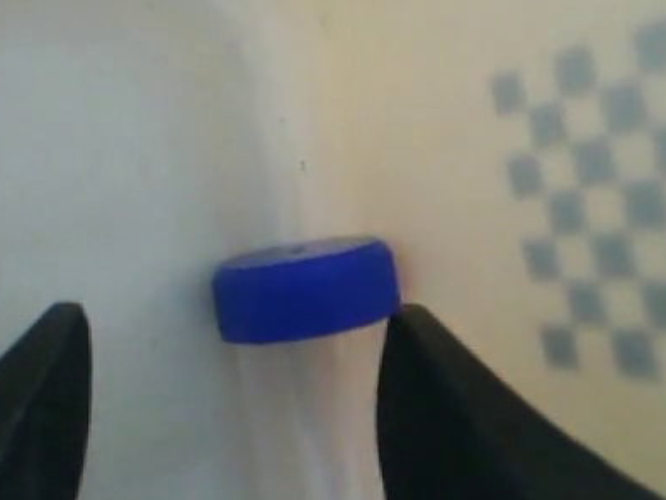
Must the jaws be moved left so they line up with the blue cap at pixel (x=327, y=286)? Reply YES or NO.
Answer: NO
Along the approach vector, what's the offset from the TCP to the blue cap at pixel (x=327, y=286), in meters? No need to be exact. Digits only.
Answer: 0.02
